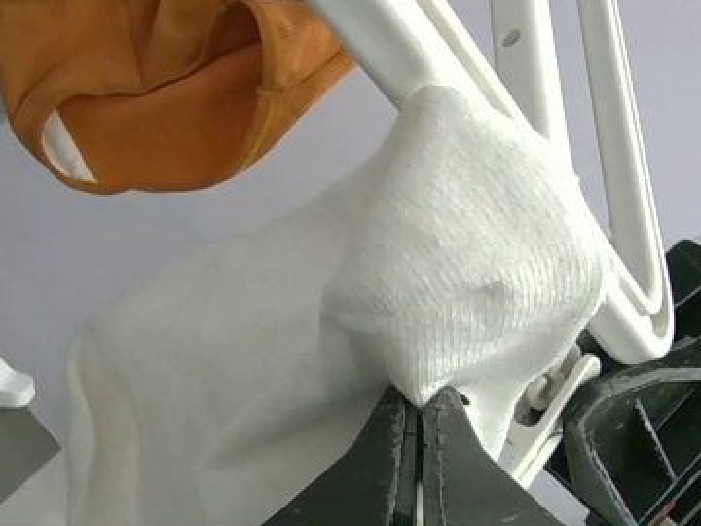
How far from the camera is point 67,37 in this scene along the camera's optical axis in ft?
1.344

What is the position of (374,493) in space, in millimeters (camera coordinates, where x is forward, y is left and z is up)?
(89, -3, -28)

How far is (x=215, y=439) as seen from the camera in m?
0.153

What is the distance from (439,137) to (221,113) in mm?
272

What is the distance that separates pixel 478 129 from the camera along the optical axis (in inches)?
5.55

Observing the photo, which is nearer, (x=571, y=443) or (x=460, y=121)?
(x=460, y=121)

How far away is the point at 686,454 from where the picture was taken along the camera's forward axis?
9.54 inches

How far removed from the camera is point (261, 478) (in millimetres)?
148

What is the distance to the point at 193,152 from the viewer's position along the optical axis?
1.330ft

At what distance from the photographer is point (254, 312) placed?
15.9 centimetres

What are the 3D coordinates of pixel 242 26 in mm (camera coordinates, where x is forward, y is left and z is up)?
(382, 52, 115)

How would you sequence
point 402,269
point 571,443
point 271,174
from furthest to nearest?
point 271,174 → point 571,443 → point 402,269

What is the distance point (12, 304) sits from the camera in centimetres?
70.1

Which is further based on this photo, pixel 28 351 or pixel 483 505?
pixel 28 351

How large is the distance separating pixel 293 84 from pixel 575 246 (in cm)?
26.3

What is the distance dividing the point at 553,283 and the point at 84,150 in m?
0.344

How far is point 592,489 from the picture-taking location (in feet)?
0.721

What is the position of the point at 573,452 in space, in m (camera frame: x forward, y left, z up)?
(0.209, -0.063, -0.054)

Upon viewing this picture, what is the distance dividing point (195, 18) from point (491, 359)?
310mm

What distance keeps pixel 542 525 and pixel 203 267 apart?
0.364ft

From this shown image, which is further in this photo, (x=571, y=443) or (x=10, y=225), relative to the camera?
(x=10, y=225)

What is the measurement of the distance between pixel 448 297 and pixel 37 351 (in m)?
0.661

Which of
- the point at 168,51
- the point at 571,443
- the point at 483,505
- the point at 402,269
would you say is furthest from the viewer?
the point at 168,51
